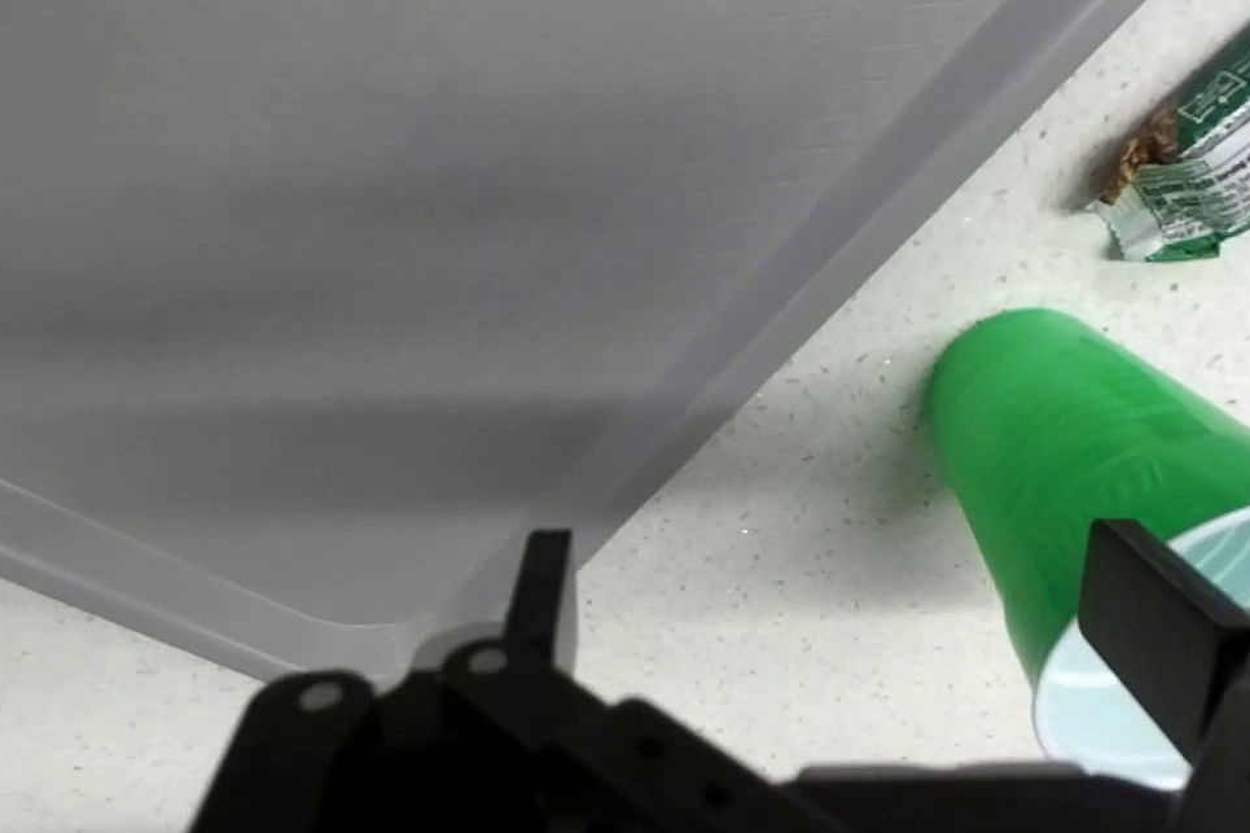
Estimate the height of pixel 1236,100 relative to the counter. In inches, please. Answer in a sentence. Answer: It's 0.8 inches up.
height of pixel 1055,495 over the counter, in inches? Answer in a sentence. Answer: It's 3.2 inches up.
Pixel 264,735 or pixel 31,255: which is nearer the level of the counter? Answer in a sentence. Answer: Pixel 31,255 is lower.
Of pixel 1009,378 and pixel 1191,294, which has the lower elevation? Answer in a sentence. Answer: Pixel 1191,294 is lower.
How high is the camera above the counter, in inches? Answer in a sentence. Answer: It's 9.7 inches up.
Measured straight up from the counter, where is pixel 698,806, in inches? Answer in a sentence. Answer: Its height is 7.8 inches.
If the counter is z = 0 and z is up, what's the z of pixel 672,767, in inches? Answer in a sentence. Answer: Its height is 7.6 inches.
